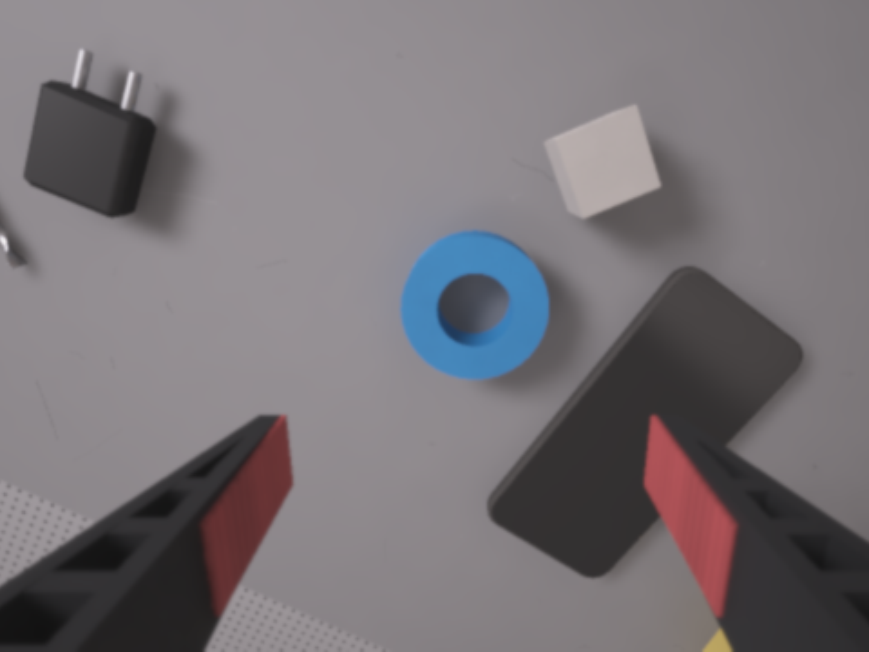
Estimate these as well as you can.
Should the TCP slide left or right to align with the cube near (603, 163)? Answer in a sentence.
To line up with the cube near (603, 163), the gripper must shift right.

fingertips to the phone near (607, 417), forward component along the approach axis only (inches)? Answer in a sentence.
The forward distance from the fingertips along the gripper's axis to the phone near (607, 417) is 5.2 inches.

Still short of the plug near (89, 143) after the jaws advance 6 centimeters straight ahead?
Yes.

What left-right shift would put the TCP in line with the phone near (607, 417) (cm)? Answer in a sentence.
Laterally, the phone near (607, 417) lies away from the gripper tips by 6.5 centimeters right.

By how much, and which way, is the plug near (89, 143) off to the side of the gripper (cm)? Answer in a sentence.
In the left-right direction, the plug near (89, 143) is displaced from the claw by 14.6 centimeters left.

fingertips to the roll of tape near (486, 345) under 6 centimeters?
No.

